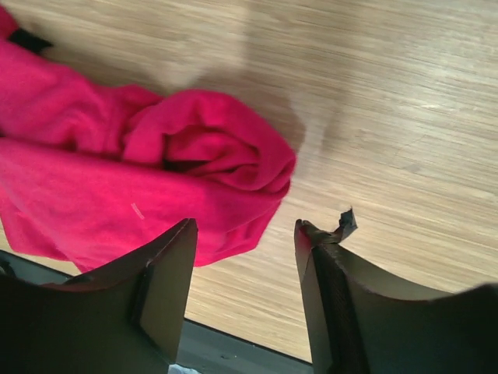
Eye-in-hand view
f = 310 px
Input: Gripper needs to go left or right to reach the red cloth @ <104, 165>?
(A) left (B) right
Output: A
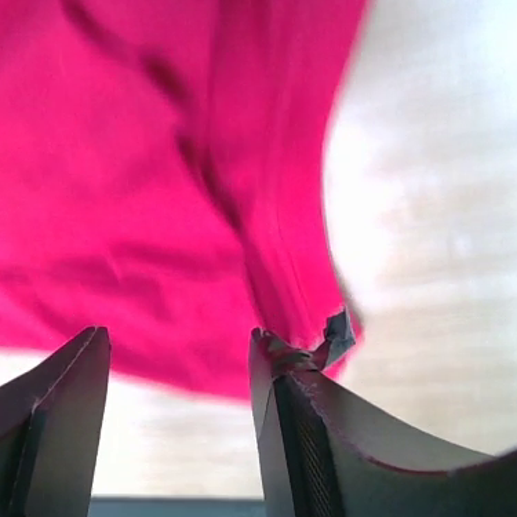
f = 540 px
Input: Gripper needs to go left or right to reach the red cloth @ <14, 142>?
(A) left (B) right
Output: A
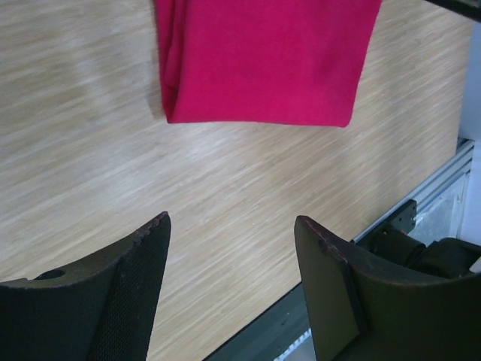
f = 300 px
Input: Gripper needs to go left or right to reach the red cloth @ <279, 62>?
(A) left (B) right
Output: B
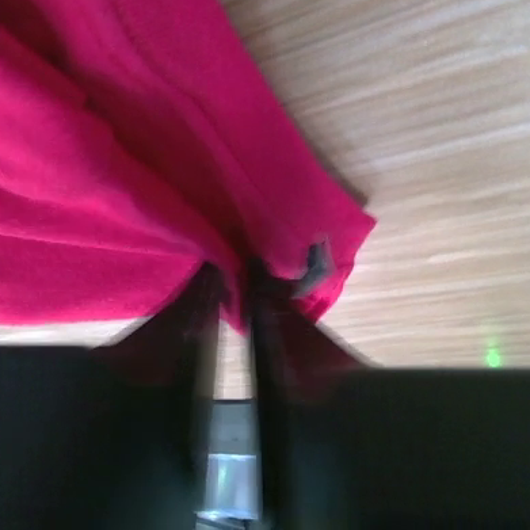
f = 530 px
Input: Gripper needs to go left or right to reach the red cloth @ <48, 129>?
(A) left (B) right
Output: A
